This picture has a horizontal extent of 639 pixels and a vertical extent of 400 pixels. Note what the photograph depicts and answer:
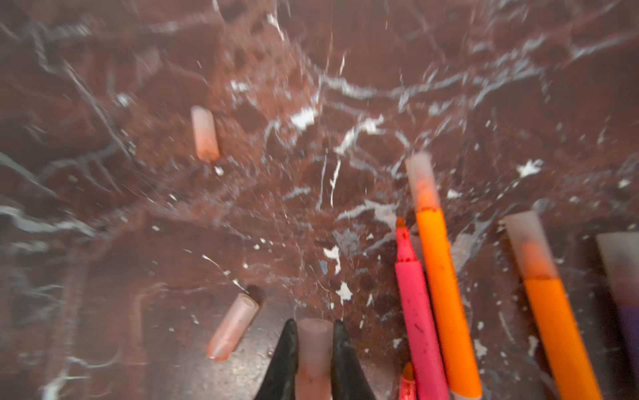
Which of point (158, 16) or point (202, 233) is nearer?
point (202, 233)

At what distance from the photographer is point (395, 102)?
6.73 inches

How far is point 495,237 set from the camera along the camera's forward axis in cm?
14.2

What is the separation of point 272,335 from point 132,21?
0.311 metres

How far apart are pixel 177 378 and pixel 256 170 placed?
14.5 cm

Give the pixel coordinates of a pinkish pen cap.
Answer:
(314, 349)

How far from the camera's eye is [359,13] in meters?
0.192

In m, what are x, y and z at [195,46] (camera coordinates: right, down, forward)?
(-0.108, -0.136, 0.211)

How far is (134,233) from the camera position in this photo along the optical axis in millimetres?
180

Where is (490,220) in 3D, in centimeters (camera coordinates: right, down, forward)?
(11.6, 1.1, 14.5)

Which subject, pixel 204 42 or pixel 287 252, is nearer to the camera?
pixel 287 252

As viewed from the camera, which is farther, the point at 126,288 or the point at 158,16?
the point at 158,16

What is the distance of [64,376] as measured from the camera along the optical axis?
6.45 inches

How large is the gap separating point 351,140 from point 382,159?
2.6 cm

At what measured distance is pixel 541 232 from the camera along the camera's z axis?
0.128m

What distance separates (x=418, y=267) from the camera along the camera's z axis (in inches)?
5.25

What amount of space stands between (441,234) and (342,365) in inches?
3.94

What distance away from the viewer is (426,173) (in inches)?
5.68

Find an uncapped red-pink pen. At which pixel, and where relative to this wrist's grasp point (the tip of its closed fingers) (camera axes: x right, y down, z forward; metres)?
[416,312], offset (0.061, 0.008, 0.034)
